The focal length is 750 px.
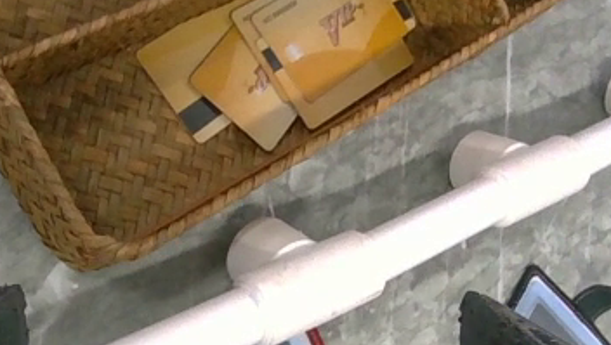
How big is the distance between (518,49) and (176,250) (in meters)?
0.27

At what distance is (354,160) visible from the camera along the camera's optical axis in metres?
0.41

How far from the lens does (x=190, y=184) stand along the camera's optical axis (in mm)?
361

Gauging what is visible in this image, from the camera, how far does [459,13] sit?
16.63 inches

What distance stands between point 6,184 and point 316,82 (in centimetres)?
16.5

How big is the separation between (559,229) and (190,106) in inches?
9.99

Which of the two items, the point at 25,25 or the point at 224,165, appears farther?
the point at 224,165

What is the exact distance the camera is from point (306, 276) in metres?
0.32

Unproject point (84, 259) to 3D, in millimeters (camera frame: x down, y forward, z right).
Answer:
(35, 296, -89)

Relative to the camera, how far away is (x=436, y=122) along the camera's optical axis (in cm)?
44.6

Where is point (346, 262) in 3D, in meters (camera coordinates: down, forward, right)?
(0.040, 0.328, 0.017)

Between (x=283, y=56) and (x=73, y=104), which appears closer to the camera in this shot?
(x=73, y=104)

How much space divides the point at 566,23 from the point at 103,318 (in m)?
0.36

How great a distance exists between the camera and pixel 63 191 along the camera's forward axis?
0.27 meters

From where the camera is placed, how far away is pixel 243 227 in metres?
0.36

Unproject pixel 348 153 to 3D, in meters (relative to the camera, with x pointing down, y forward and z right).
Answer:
(-0.010, 0.413, 0.023)

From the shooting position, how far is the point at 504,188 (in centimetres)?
38.5

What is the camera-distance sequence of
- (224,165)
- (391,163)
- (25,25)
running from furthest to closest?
(391,163)
(224,165)
(25,25)

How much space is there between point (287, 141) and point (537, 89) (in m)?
0.19

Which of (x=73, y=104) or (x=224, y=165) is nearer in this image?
(x=73, y=104)

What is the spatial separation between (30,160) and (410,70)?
0.23 metres

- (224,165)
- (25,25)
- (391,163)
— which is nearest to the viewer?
(25,25)

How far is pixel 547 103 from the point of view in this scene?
1.620 ft
